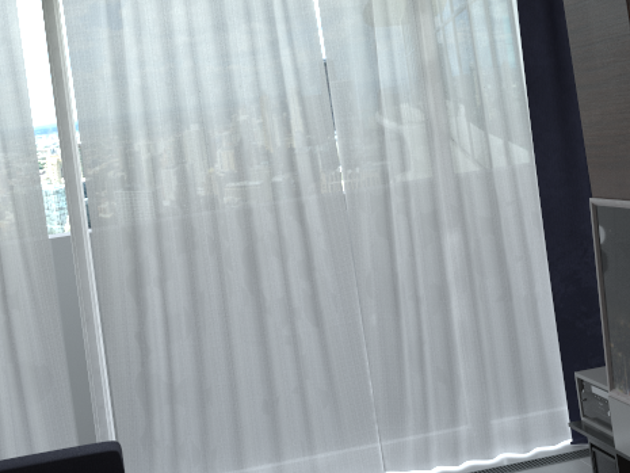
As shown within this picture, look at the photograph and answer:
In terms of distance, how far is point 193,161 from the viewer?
525cm

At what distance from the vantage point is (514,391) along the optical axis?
5534 millimetres

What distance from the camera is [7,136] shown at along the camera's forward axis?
512 centimetres

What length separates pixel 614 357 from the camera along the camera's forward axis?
14.1ft

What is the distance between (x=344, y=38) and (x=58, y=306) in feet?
5.64

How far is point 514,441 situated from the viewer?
557 centimetres

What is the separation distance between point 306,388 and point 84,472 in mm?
1130

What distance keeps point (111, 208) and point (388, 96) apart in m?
1.32

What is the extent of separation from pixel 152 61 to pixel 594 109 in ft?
6.61

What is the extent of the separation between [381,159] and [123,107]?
1.15 m

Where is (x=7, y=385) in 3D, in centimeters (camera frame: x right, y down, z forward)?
(-130, 62, 522)

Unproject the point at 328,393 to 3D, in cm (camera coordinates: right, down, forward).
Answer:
(6, 68, 538)

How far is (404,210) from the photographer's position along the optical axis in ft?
17.8

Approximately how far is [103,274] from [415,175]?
1.45 meters

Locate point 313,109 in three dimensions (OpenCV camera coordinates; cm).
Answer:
(-1, -57, 532)

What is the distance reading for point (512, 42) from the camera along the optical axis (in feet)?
17.8

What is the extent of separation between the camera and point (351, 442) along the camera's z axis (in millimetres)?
5433

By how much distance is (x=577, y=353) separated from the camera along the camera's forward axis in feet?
18.4
